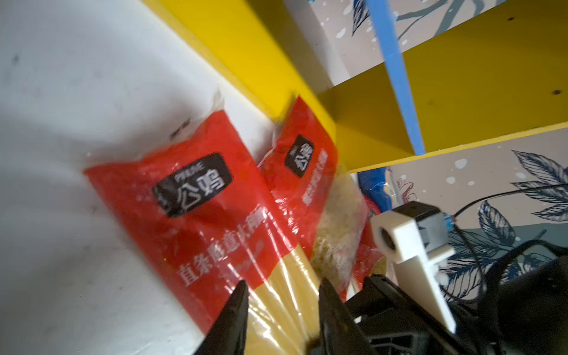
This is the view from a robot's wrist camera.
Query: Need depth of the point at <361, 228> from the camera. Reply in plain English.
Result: That's 305 millimeters.
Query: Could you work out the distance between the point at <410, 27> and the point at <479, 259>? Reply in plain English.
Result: I'd say 652 millimeters.
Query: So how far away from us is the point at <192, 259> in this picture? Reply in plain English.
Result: 112 millimeters, roughly.
